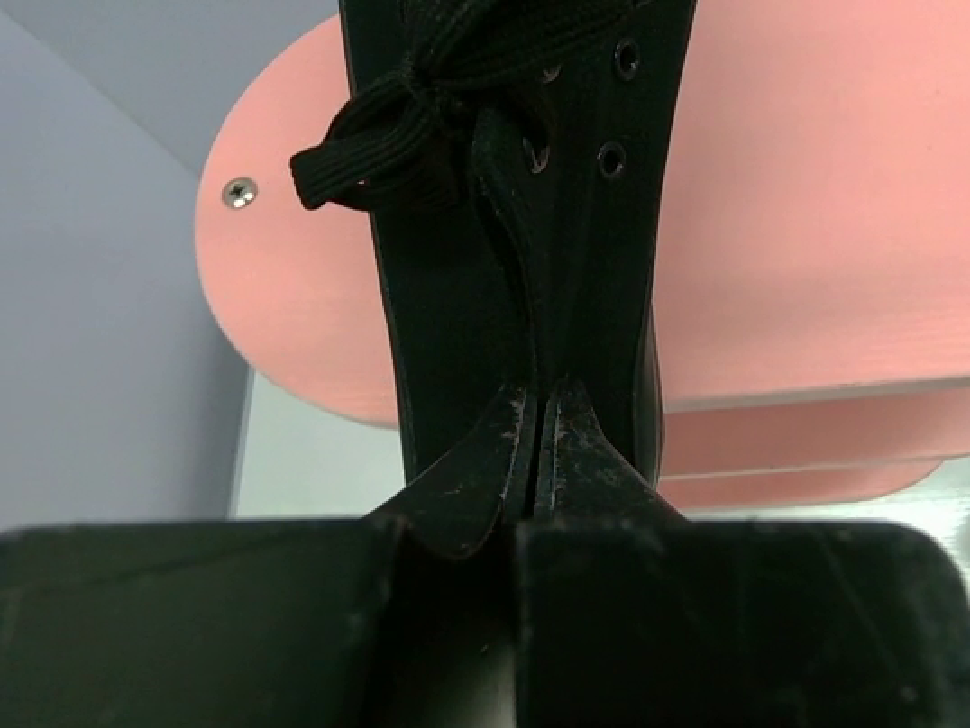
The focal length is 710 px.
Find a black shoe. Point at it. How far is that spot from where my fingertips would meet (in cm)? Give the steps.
Where the fingertips would meet: pixel (547, 386), depth ≈ 14.9 cm
Black shoe: pixel (500, 137), depth ≈ 13.1 cm
Forward = object depth - fingertip depth = 13.1 - 14.9 = -1.8 cm
Right of the fingertips ≈ -0.8 cm
Down from the fingertips ≈ -4.8 cm
Straight-line distance = sqrt(forward^2 + right^2 + down^2) = sqrt((-1.8)^2 + (-0.8)^2 + (-4.8)^2) = 5.2 cm
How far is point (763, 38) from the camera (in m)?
0.256
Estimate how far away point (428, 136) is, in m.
0.130
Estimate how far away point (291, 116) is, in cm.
26.4
